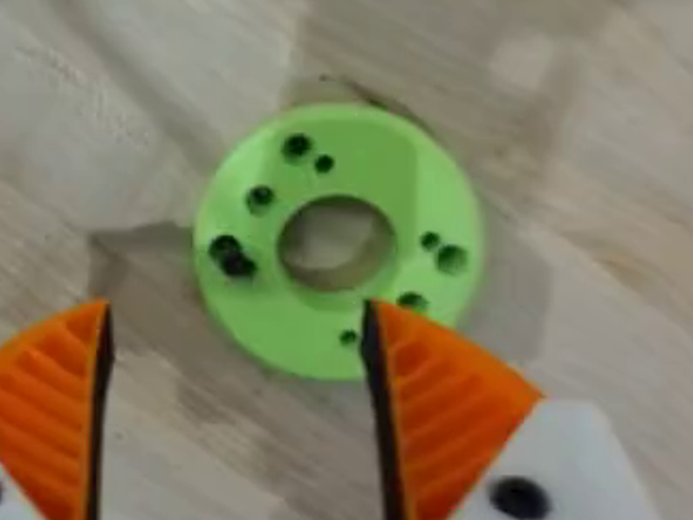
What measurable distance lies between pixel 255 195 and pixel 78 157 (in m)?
0.060

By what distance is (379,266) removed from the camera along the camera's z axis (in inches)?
9.93

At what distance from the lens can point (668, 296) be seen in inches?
10.86

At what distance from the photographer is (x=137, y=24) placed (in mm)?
233

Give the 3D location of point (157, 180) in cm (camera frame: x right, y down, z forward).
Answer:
(-6.1, -2.6, 24.8)

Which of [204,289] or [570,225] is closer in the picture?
[204,289]

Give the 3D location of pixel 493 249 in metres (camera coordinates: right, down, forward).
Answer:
(0.046, -0.003, 0.265)

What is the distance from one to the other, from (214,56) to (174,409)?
0.124 metres

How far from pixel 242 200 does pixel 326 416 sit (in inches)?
3.58

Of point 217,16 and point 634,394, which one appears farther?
point 634,394

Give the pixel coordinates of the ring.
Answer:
[336, 238]

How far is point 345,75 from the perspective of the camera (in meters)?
0.244

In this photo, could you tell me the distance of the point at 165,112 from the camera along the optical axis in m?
0.242

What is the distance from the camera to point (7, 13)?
22.8 centimetres

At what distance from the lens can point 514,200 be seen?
26.1 cm

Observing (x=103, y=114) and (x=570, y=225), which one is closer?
(x=103, y=114)

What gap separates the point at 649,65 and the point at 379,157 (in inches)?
3.42

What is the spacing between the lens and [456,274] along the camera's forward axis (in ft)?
0.804
